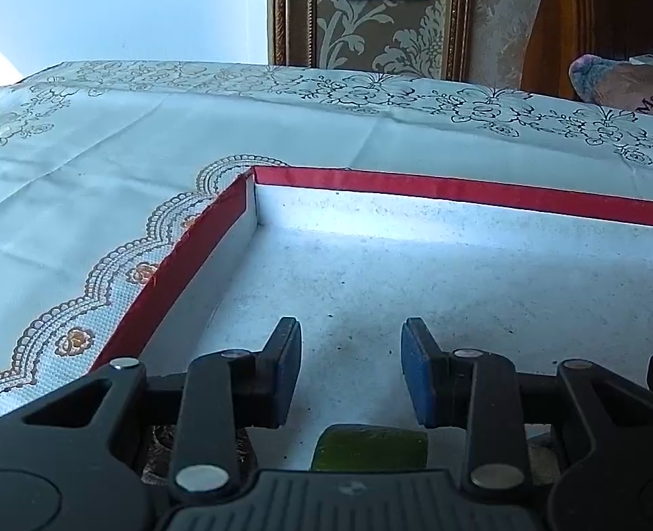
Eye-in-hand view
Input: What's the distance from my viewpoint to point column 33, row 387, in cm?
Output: 17.4 cm
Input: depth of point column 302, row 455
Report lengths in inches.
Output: 6.3 in
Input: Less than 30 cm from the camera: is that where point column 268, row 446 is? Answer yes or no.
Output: Yes
